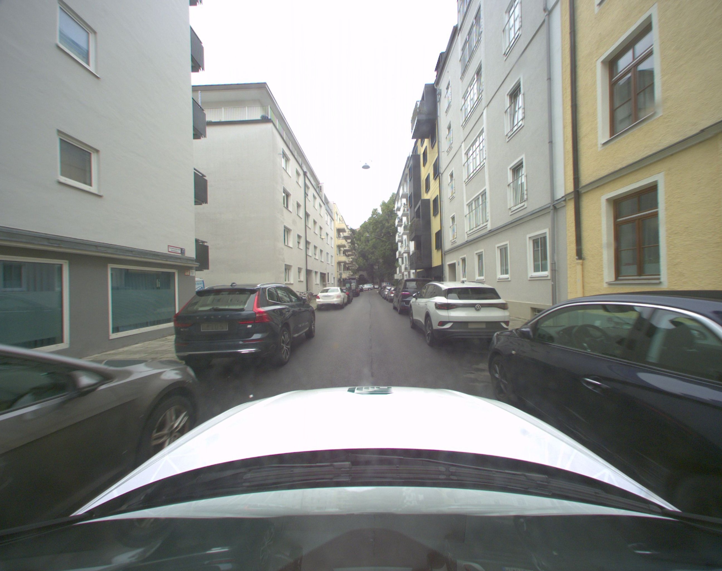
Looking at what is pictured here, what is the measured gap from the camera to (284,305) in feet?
19.4

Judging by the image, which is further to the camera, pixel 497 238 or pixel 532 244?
pixel 497 238

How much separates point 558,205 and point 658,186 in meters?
2.73

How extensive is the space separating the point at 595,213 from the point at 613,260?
123 cm

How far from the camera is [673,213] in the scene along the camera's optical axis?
507 cm

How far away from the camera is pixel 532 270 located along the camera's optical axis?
31.3 feet

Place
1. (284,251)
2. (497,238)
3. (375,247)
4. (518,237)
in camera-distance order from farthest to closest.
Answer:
1. (375,247)
2. (284,251)
3. (497,238)
4. (518,237)

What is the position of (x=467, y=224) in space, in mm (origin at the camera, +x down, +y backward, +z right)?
(-3361, -15361, 5794)

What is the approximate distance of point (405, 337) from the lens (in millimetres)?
7818

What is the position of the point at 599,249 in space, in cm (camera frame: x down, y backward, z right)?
(-85, -672, 582)

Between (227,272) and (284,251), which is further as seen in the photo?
(284,251)

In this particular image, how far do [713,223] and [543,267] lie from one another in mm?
4599

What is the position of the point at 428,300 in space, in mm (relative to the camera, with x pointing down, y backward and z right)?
(422, -6892, 1590)

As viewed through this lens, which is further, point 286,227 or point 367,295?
point 367,295

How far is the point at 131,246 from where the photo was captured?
7.16 metres

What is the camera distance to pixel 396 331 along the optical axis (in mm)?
8736

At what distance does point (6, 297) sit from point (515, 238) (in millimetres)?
13554

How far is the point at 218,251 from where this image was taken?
58.6 feet

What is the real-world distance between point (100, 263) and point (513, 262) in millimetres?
12821

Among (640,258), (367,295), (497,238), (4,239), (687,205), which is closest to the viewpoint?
(4,239)

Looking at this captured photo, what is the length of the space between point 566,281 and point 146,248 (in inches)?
476

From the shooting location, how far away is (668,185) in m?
5.15

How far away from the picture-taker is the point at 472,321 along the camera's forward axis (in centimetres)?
601
